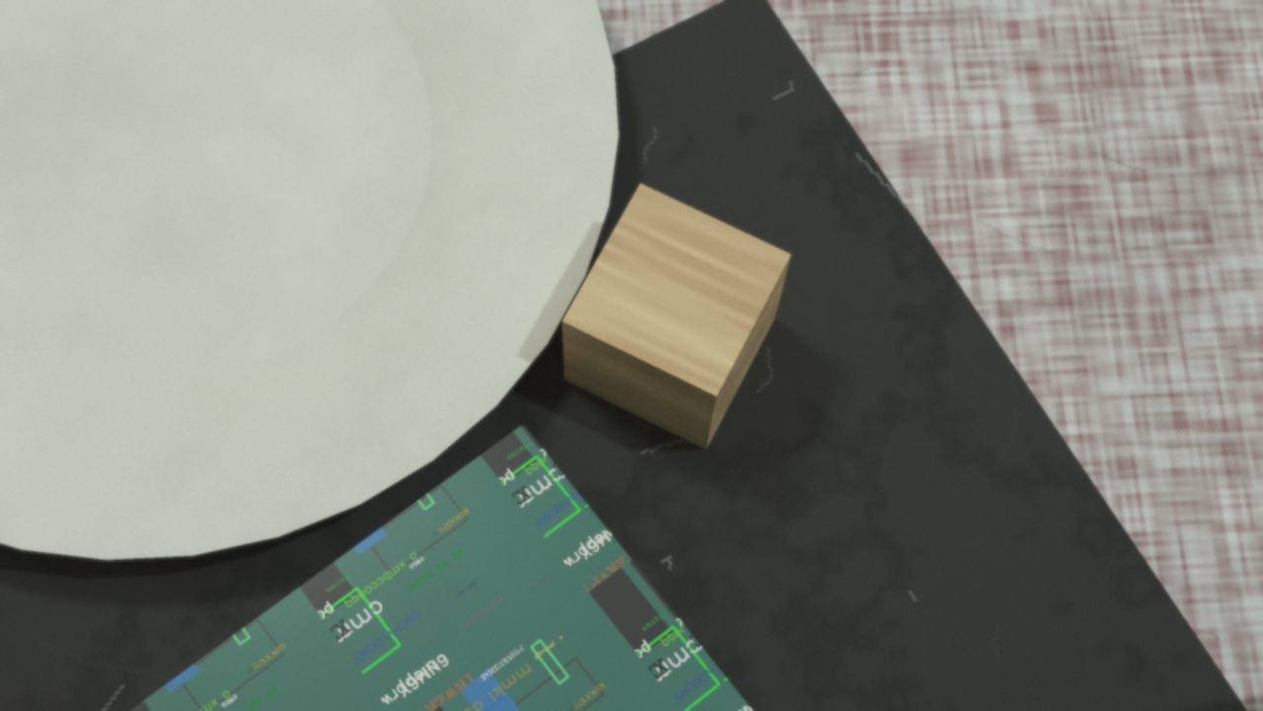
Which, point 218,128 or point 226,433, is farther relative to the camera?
point 218,128

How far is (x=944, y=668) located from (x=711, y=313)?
0.108 meters

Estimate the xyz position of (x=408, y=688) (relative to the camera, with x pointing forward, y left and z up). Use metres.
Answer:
(0.425, 0.053, -0.079)

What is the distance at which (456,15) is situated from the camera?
1.655ft

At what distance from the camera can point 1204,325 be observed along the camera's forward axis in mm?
486

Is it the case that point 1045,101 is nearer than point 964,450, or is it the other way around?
point 964,450

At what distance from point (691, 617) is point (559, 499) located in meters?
0.047

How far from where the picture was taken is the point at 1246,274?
0.492 meters

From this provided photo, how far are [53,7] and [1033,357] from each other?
11.51 inches

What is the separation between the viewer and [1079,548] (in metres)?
0.462

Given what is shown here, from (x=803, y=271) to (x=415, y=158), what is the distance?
11.2 centimetres

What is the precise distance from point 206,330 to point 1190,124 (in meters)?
0.281

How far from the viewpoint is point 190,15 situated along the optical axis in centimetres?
50.8

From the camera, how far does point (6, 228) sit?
1.587 feet

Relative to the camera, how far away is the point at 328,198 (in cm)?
48.9

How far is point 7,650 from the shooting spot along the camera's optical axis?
44.7cm

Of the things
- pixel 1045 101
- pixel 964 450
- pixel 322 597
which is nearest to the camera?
pixel 322 597

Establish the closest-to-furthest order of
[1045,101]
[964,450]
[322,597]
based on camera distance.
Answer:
[322,597] → [964,450] → [1045,101]

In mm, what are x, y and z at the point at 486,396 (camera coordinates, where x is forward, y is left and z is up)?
(455, 37, -10)

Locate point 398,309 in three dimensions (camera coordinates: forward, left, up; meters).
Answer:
(0.474, 0.062, 0.012)

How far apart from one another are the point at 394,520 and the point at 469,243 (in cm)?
8.2

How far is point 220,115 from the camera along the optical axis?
1.632ft
